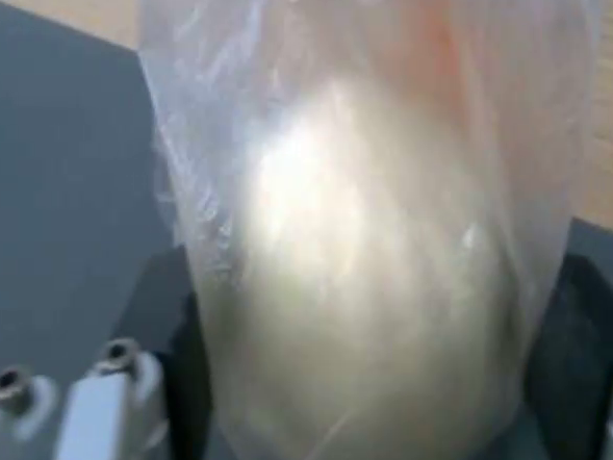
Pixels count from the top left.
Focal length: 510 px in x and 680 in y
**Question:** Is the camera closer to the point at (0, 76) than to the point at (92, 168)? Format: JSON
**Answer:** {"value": false}

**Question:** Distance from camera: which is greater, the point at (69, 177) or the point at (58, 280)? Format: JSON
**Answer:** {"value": "point at (69, 177)"}

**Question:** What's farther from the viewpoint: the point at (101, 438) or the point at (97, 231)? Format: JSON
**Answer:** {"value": "point at (97, 231)"}

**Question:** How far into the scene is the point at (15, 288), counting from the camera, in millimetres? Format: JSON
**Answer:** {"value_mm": 155}

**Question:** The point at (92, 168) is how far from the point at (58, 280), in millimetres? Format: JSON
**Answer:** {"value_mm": 42}

